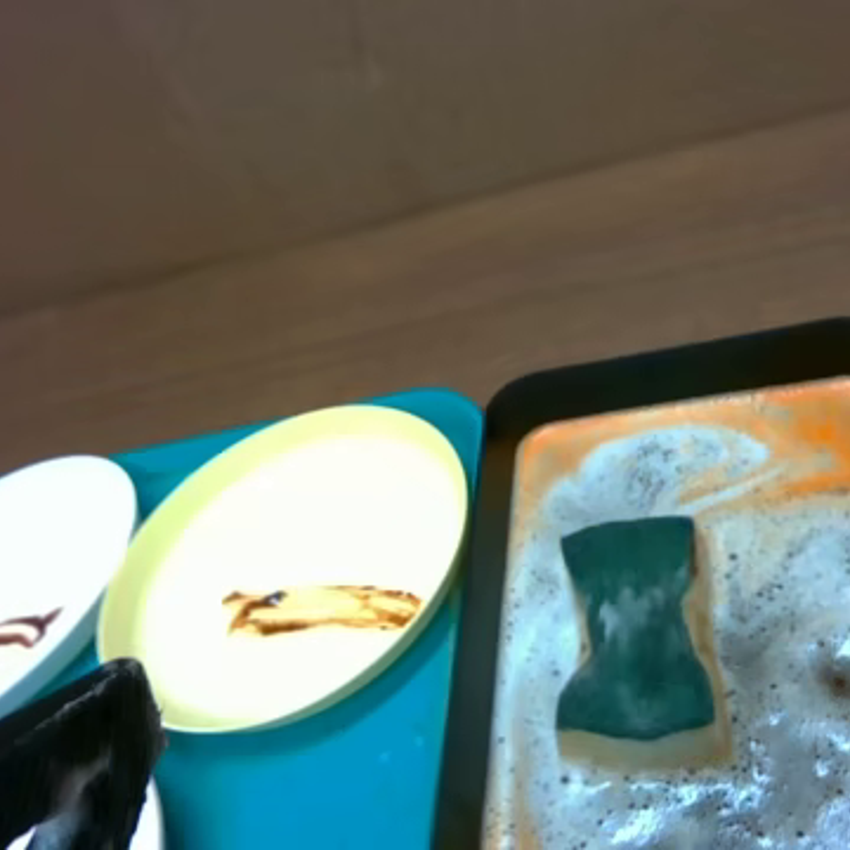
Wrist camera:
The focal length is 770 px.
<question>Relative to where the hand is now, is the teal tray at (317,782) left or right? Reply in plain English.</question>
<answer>The lateral correction needed for the teal tray is to the left.</answer>
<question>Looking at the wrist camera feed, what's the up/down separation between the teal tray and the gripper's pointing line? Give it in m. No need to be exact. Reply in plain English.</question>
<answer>The gripper's vertical error to the teal tray, expressed in its own frame, is 0.18 metres down.</answer>
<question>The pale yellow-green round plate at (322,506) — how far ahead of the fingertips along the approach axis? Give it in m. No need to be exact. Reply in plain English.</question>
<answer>The gripper's remaining advance to be level with the pale yellow-green round plate is 0.28 metres.</answer>
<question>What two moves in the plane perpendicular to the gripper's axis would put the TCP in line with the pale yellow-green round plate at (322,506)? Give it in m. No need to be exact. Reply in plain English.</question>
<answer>To center the pale yellow-green round plate at (322,506) on the tool axis, the gripper moves 0.10 metres to the left and 0.14 metres down.</answer>
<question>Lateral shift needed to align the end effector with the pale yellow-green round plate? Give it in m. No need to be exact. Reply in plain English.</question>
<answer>The side offset from the fingertips to the pale yellow-green round plate works out to 0.10 metres to the left.</answer>
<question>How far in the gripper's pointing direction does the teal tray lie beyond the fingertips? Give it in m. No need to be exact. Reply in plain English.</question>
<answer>Along where the gripper points, the separation between its tips and the teal tray is 0.14 metres.</answer>
